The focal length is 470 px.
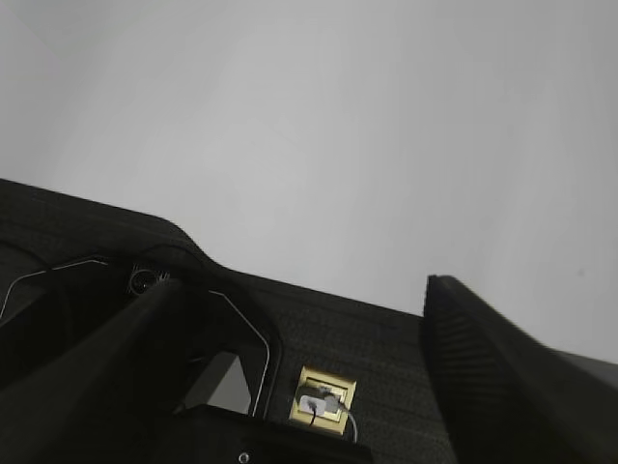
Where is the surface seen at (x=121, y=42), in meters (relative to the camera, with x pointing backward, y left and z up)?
(-0.355, 0.141, 0.128)

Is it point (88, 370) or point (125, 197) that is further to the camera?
point (125, 197)

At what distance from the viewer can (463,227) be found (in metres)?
0.340

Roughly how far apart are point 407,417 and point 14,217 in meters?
0.868

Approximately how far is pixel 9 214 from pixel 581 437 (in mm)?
1112

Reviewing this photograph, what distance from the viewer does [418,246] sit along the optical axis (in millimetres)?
338

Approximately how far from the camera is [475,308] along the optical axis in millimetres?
98

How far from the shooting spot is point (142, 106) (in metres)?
0.349

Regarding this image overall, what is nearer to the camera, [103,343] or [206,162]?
[103,343]

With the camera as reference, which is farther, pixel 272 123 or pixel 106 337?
pixel 272 123

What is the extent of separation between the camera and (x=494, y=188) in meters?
0.343

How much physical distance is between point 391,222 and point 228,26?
19.0 centimetres

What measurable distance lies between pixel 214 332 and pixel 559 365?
81.8 centimetres

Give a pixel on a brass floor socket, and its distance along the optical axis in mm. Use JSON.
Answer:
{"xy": [331, 424], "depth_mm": 867}

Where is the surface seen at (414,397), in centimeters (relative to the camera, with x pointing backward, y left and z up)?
(-91.0, -19.7, -35.0)

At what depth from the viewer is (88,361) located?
0.082 metres

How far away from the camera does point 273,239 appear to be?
1.113ft

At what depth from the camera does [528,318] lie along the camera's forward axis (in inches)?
13.16
